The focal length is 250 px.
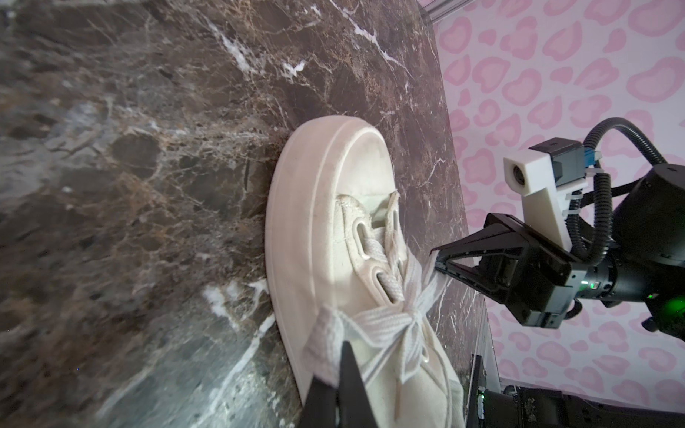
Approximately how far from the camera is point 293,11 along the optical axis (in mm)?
186

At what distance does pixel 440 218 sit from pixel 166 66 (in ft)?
1.424

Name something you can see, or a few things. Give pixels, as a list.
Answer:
- knot [413, 318]

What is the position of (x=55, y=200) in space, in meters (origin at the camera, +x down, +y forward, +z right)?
(-0.004, 0.078, -0.094)

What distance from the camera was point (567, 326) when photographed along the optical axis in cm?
67.9

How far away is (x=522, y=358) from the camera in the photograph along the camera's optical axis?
757 mm

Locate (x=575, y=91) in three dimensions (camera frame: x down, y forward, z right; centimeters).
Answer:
(-24.4, 54.9, 49.8)

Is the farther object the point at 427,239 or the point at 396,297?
the point at 427,239

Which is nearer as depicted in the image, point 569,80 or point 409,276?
point 409,276

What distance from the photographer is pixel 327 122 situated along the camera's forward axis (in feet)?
0.498

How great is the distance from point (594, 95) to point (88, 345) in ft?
2.658

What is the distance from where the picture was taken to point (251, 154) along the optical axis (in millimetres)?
142

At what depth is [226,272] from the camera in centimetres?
12.2

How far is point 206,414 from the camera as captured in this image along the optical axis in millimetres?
108

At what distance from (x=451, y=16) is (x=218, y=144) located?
721 millimetres

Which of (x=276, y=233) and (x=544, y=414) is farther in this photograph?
(x=544, y=414)

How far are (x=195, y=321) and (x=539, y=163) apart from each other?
0.261 m

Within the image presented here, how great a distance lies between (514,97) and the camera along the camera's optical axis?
1.977 ft
